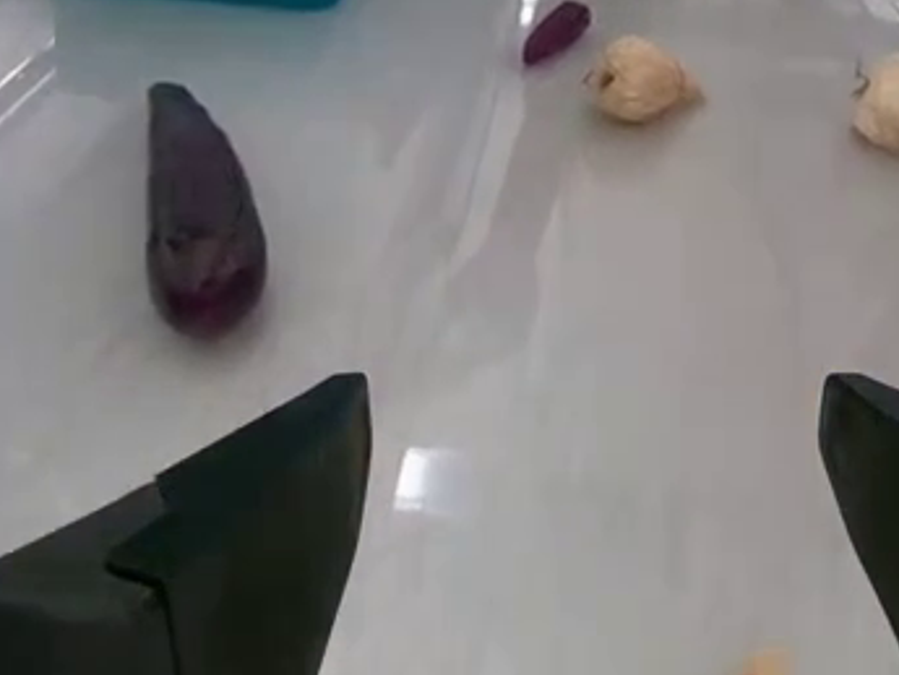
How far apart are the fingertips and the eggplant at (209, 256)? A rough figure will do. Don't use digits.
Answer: Twenty-one centimetres
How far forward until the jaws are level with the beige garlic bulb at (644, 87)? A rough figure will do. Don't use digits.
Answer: Thirty-two centimetres
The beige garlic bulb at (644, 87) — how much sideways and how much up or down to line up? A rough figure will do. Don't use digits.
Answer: Right: five centimetres, then up: zero centimetres
